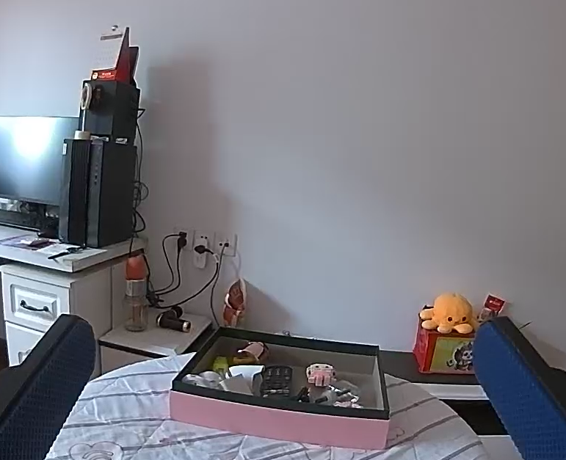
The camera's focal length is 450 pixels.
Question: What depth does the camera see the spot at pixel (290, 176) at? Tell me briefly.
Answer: Close to 1.65 m.

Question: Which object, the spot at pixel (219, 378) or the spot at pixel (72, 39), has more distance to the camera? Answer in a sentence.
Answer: The farther one is the spot at pixel (72, 39).

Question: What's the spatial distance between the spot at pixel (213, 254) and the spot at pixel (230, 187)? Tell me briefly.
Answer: About 0.26 m.

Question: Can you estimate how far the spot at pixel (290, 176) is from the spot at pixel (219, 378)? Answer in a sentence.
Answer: It's about 1.14 m.

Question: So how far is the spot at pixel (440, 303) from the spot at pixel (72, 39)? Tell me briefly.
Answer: approx 1.85 m

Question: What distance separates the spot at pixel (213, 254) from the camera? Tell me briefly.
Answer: Depth: 1.70 m.

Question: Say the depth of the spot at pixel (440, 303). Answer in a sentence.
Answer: Its depth is about 1.48 m.

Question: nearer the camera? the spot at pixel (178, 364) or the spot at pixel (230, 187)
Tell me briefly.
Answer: Closer: the spot at pixel (178, 364)

